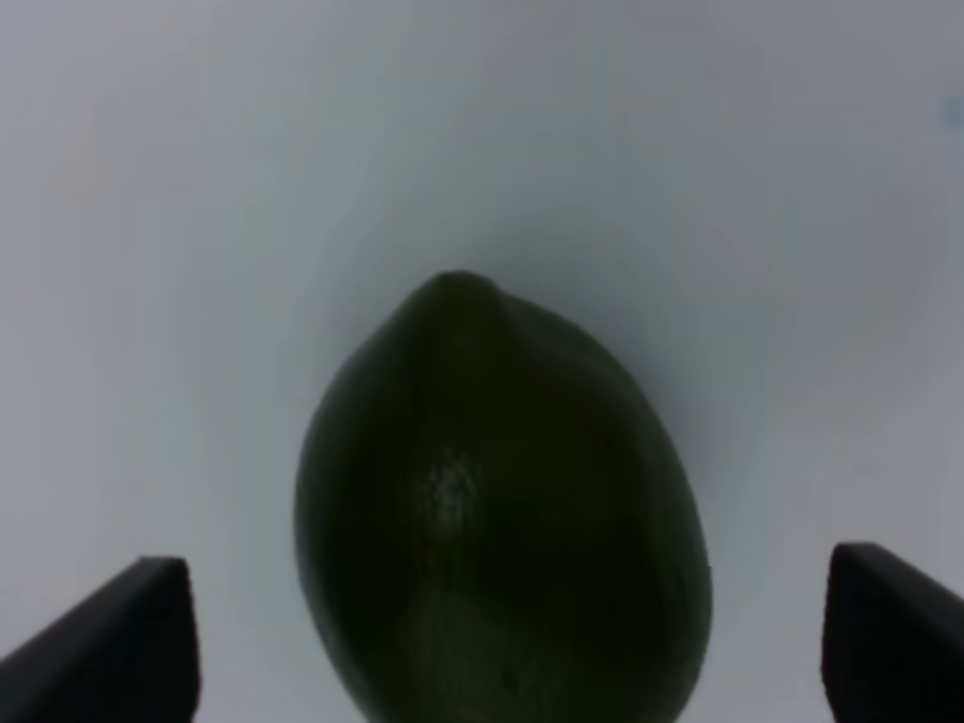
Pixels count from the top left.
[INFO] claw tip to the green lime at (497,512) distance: 11 mm
